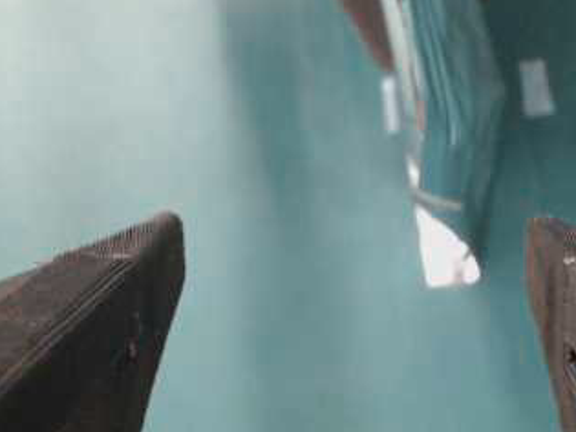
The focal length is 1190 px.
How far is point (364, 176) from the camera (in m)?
0.383
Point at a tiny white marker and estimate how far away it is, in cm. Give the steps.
Location: (536, 86)
Edge pixels: (530, 58), (540, 118)
Size in the image = sqrt((540 - 530)**2 + (118 - 58)**2) = 61 px
Real size ~ 2.0 cm
Depth = focal length * real size / size in the image = 1190 * 2.0 / 61 = 39.0 cm
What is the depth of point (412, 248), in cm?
37.6
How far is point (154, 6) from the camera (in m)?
0.404
